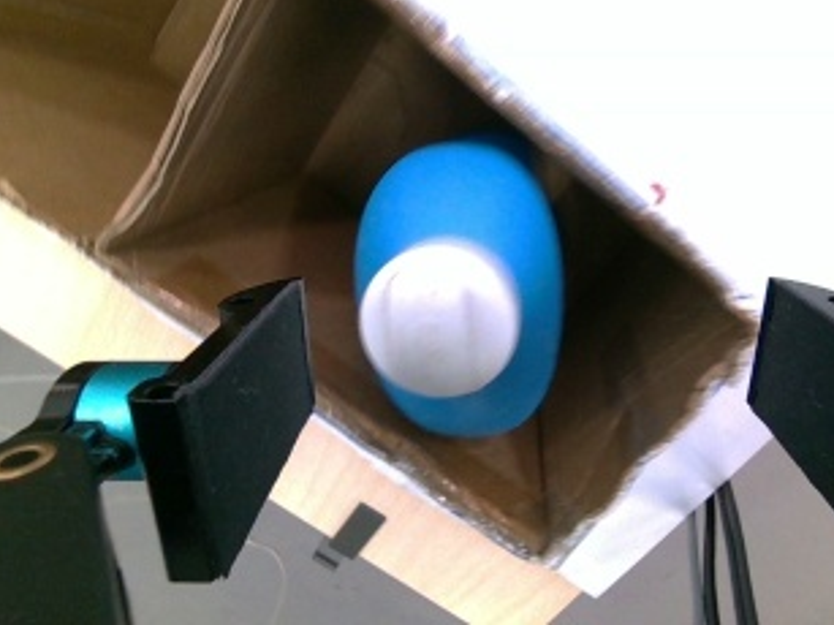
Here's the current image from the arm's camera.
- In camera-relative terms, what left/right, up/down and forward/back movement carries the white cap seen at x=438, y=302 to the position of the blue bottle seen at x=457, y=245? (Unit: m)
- 0.004 m right, 0.012 m up, 0.002 m forward
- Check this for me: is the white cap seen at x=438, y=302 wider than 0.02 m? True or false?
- True
